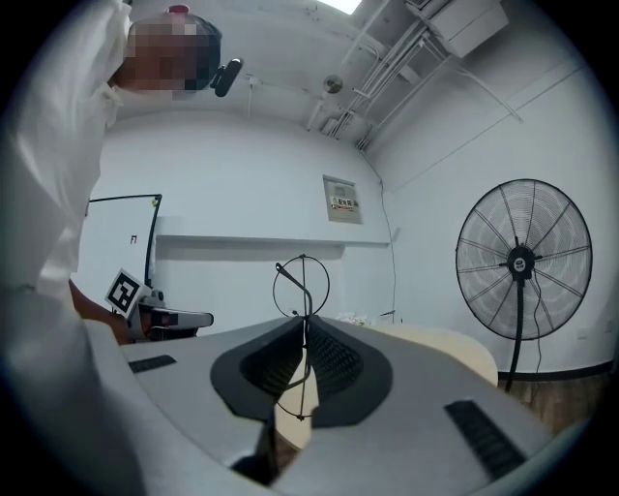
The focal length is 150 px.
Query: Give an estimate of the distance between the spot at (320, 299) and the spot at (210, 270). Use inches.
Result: They're about 39.9 in apart.
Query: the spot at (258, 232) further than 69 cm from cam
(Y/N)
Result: Y
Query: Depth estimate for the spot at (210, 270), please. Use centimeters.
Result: Depth: 104.5 cm.
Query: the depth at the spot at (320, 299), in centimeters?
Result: The camera is 134.1 cm from the spot at (320, 299).
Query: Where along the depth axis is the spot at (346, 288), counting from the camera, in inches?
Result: The spot at (346, 288) sits about 55.9 in away.
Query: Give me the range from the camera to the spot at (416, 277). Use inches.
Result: Approximately 56.1 in.
